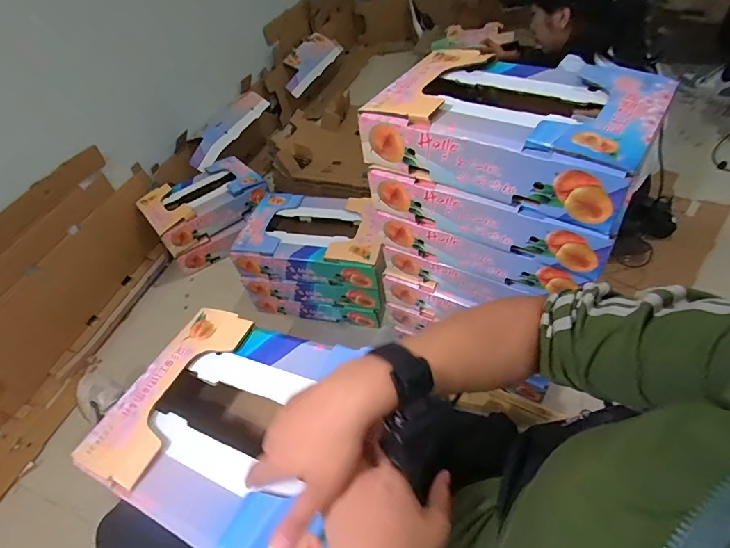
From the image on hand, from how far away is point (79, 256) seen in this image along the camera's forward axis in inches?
52.18

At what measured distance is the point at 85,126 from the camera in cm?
134.4

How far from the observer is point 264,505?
393 mm

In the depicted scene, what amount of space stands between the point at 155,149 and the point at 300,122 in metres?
0.677

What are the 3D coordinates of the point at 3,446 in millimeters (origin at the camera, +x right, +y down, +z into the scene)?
(-956, 454, 1083)

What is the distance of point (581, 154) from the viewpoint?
492mm

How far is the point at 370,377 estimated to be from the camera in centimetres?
34.2

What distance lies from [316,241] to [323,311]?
23.9 centimetres

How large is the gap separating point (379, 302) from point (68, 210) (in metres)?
1.014

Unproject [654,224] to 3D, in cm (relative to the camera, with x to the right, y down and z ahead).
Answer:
(88.1, -14.9, 124.8)

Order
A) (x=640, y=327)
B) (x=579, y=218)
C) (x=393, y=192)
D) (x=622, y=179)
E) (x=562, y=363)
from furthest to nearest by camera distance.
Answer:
1. (x=393, y=192)
2. (x=579, y=218)
3. (x=622, y=179)
4. (x=562, y=363)
5. (x=640, y=327)

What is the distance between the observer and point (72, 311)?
4.291ft

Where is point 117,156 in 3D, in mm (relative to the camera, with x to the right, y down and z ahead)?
(-862, -411, 1430)

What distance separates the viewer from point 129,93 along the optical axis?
1.466m

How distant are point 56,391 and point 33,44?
1013mm

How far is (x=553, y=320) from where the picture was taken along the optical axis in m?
0.376

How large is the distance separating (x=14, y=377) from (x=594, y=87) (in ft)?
5.064

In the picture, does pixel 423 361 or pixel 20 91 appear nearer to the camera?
pixel 423 361

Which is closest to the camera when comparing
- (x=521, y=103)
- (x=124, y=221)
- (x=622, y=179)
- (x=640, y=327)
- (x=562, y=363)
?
(x=640, y=327)

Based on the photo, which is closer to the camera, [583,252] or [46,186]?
[583,252]

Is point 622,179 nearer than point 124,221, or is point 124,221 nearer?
point 622,179

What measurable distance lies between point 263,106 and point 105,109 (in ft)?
2.261

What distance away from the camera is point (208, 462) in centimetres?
45.2
